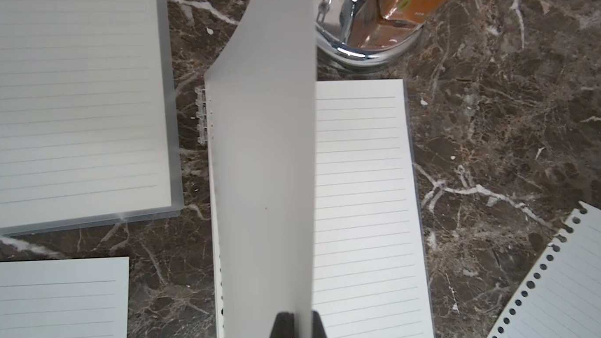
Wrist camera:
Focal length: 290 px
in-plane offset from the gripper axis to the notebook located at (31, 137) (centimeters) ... left: 19, up: 1
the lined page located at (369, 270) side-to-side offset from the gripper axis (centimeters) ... right: 6
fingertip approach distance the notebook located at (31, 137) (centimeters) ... 13
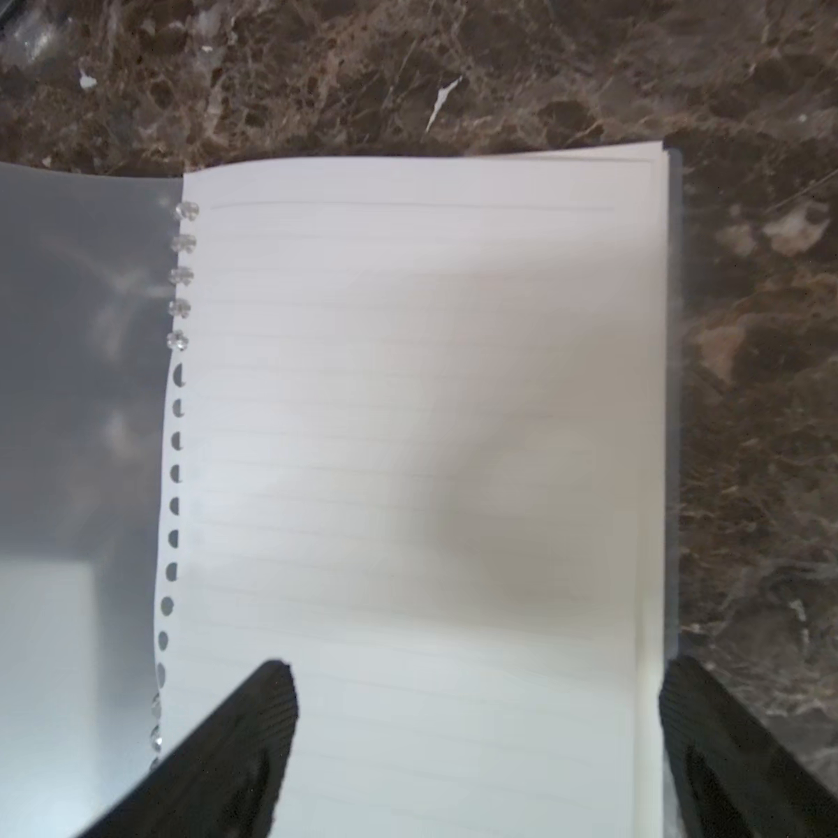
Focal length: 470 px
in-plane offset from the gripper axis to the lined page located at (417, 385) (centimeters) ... left: 2, up: 3
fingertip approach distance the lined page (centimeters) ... 7
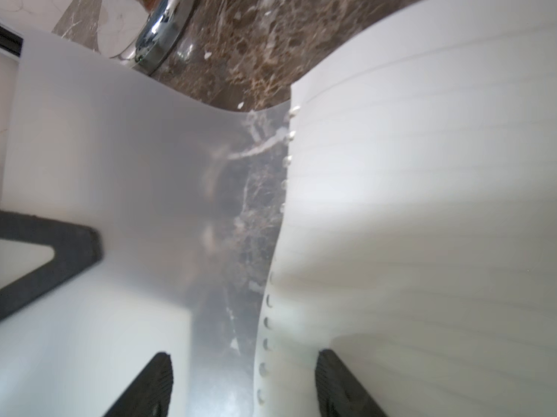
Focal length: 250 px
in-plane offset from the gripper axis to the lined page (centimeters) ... right: 6, up: 4
